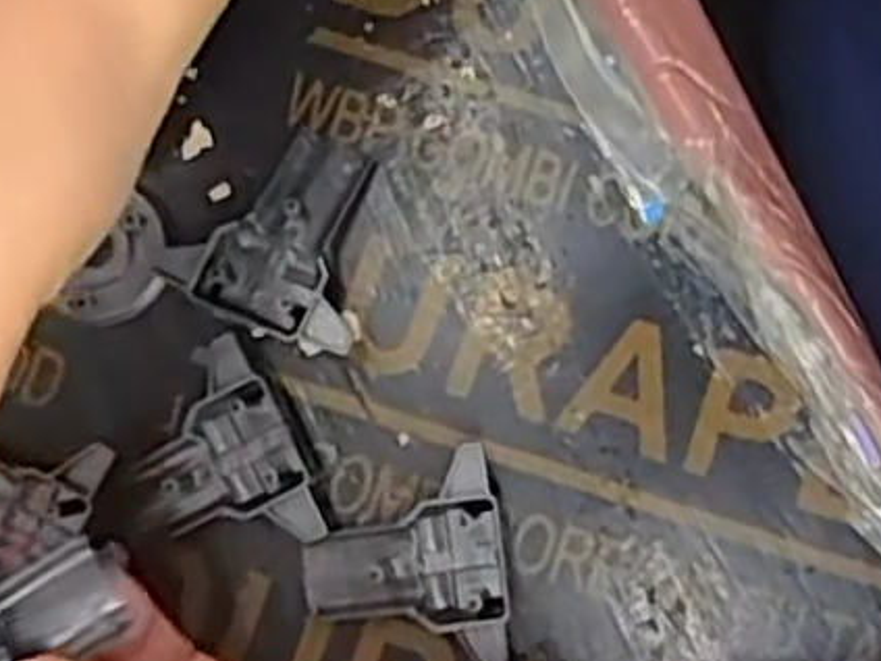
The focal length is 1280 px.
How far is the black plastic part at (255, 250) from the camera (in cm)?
36.1
